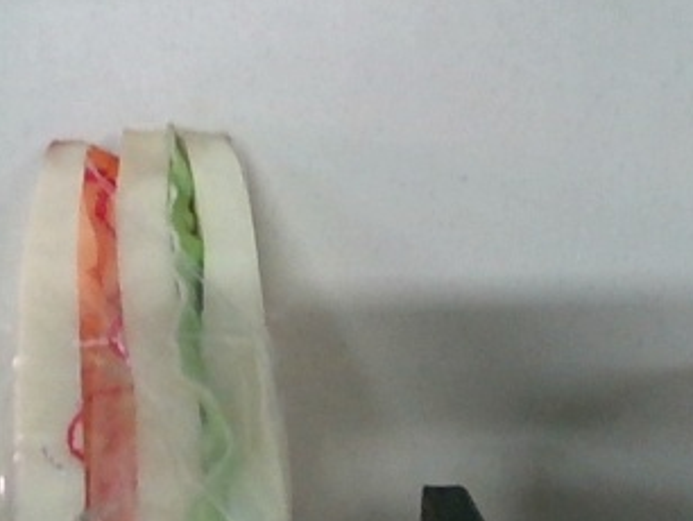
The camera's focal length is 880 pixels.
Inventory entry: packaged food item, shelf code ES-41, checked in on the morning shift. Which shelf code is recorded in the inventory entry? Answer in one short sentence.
The shelf code is ES-41.
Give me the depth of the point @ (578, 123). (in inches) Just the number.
8.5
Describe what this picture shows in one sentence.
A wrapped sandwich with white bread and layers of orange-red and green filling lies on a pale surface, with a small dark object at the bottom edge.
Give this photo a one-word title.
Sandwich
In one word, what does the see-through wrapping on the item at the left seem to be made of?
Plastic
